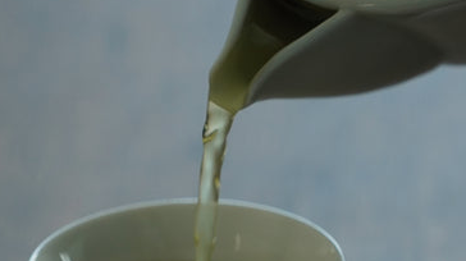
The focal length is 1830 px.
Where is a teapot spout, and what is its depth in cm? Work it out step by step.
Position in the image: (310, 50)
Edge pixels: (223, 50), (441, 53)
Span in the image = sqrt((441 - 223)^2 + (53 - 50)^2) = 218 px
Physical span ≈ 6.2 cm
Distance = focal length * physical span / span in the image = 1830 * 6.2 / 218 = 52.0 cm
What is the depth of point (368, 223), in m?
0.719
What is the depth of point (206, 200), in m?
0.569
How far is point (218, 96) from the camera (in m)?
0.531
